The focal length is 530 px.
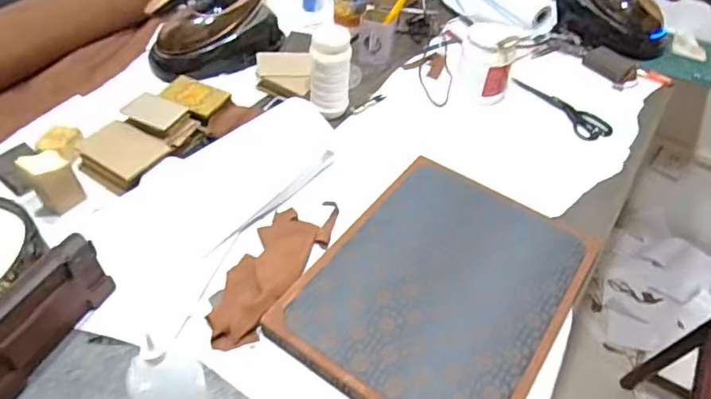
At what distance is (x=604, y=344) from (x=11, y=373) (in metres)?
1.578

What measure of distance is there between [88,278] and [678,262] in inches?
72.46

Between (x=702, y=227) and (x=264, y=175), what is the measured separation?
63.10 inches

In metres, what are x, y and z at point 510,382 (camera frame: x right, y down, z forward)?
(0.208, 0.245, 0.703)

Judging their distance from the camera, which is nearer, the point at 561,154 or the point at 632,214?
the point at 561,154

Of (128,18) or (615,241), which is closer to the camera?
(128,18)

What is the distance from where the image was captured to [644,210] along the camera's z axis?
1.874 meters

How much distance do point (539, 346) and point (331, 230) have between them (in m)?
0.371

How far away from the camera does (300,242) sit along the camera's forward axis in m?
0.872

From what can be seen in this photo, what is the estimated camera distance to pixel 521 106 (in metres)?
1.187

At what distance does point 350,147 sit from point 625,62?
0.772 m

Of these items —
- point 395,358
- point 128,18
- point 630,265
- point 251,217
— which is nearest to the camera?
point 395,358

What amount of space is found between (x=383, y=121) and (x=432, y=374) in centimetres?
57.4

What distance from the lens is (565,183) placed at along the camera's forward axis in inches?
40.96

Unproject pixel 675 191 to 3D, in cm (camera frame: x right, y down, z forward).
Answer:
(109.6, -2.9, 180.0)

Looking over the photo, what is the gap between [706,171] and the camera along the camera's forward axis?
1.712 metres

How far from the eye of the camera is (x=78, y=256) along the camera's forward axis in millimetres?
708

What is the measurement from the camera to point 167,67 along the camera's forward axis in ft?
3.783

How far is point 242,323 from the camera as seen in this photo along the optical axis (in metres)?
0.763

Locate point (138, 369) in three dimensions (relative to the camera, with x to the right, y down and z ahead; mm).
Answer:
(-225, 177, 546)

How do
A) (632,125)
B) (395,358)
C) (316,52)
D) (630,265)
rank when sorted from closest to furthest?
1. (395,358)
2. (316,52)
3. (632,125)
4. (630,265)

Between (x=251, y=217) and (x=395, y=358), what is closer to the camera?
(x=395, y=358)

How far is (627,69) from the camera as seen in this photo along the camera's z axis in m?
1.292
